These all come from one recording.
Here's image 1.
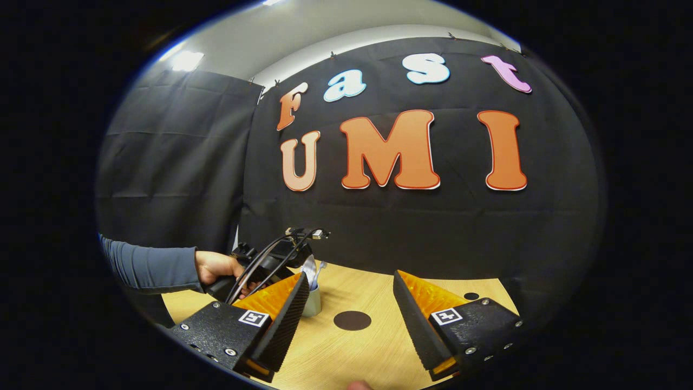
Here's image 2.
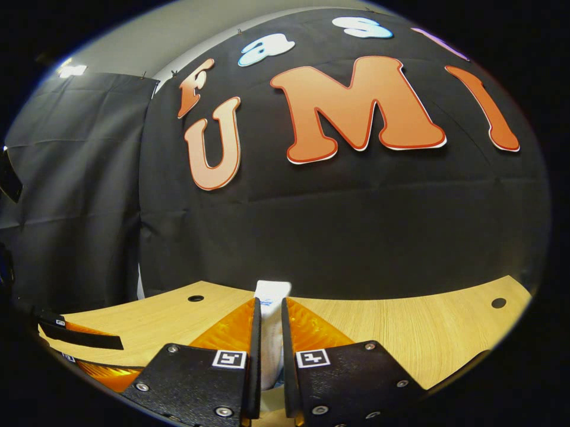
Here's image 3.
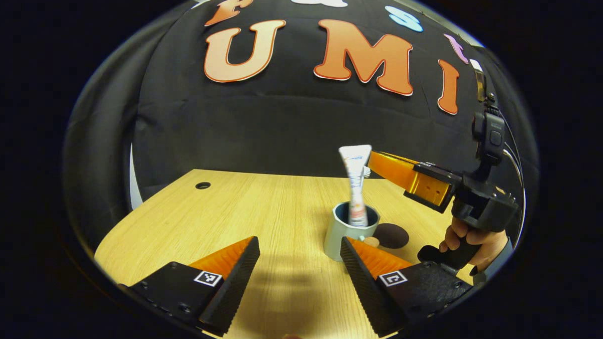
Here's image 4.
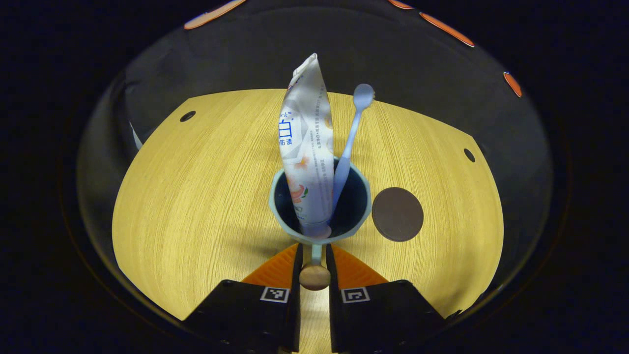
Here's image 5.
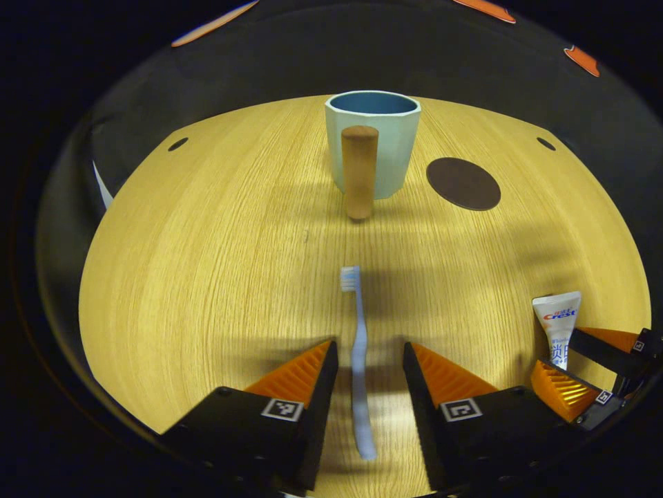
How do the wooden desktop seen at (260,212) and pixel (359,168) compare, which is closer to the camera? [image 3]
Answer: pixel (359,168)
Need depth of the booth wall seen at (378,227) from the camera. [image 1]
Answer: 587 millimeters
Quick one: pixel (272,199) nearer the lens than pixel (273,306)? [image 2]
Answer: no
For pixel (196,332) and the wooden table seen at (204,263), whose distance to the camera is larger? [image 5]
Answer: the wooden table seen at (204,263)
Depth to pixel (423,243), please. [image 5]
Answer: 177 millimeters
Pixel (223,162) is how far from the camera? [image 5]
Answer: 278 millimeters
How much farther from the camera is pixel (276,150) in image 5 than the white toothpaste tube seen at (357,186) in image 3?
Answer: 60 millimeters
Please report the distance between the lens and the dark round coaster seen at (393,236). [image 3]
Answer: 308 millimeters
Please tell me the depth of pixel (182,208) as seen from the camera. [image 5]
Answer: 241 millimeters
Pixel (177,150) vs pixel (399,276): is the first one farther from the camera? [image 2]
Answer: yes
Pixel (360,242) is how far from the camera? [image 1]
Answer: 633 millimeters
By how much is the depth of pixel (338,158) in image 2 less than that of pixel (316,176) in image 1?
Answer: 354 millimeters
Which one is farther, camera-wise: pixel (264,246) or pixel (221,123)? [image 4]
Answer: pixel (221,123)
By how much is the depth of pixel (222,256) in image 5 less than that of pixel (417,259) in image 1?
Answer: 329 millimeters
